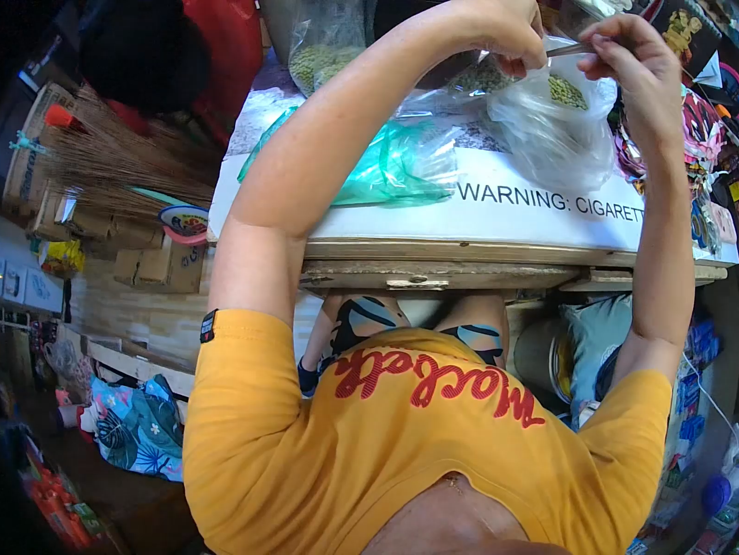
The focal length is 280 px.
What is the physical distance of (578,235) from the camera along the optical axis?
0.830 ft

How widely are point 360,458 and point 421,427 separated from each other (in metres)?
0.069

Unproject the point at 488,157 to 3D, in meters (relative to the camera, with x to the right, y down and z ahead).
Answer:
(0.129, -0.134, 0.275)

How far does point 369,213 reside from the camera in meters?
0.273

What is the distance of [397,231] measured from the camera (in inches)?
10.66

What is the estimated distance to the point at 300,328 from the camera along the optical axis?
1022mm

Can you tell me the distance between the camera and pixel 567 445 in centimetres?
16.9

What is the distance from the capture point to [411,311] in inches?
40.11

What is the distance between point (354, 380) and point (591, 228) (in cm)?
31.2

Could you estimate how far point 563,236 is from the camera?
10.04 inches

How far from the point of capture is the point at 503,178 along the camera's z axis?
0.270 m

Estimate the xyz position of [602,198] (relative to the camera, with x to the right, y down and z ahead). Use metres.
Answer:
(0.290, -0.102, 0.257)

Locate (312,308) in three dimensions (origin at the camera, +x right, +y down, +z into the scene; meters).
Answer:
(-0.216, 0.116, 1.046)

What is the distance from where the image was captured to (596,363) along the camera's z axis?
1.519 feet
